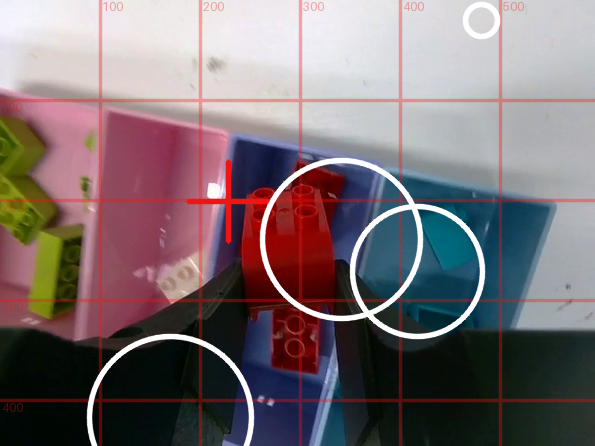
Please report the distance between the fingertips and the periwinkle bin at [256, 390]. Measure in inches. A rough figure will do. From the end effector fingertips to the periwinkle bin at [256, 390] it is 5 inches.
